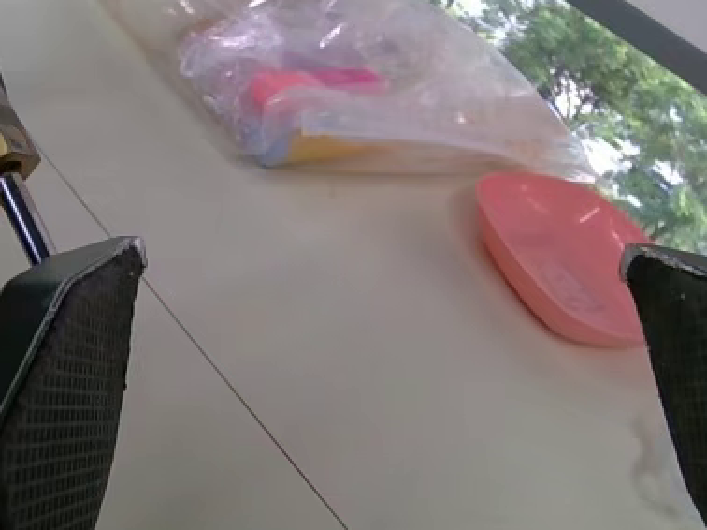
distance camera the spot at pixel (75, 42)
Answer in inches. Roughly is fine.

~18 inches

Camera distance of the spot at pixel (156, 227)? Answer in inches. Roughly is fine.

~14 inches

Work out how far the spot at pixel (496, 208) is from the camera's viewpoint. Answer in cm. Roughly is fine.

~50 centimeters

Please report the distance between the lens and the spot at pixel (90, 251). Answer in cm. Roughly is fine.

~9 centimeters

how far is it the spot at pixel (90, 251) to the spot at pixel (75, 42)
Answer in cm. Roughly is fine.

~43 centimeters

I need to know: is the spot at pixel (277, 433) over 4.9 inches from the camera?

yes

